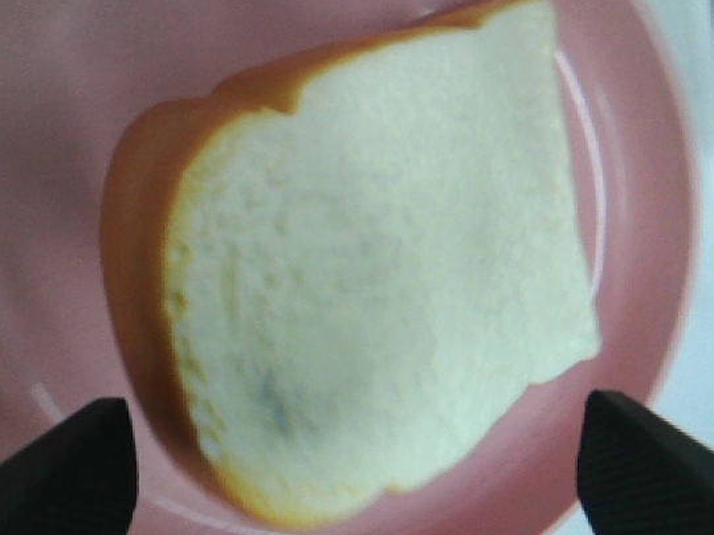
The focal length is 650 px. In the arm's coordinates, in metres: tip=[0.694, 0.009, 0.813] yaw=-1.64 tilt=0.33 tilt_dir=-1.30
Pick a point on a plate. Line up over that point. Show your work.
Plate: pixel (48, 65)
Where the gripper would land: (277, 322)
Gap right in the picture ≈ -0.052 m
Gap up in the picture ≈ 0.067 m
Picture right, in the arm's axes = (cos(yaw), sin(yaw)) = (cos(-1.64), sin(-1.64)) = (-0.069, -0.998)
Picture up, in the arm's axes = (-sin(yaw), cos(yaw)) = (0.998, -0.069)
Move = gap right × picture right + gap up × picture up = -0.052 × (-0.069, -0.998) + 0.067 × (0.998, -0.069) = (0.070, 0.047) m
Goal = tip + move = (0.694, 0.009) + (0.070, 0.047) = (0.764, 0.056) m
Length of the move = √(0.070² + 0.047²) = 0.084 m
Lined up to begin with (within 0.02 m)? 0.084 ≥ 0.02, so no
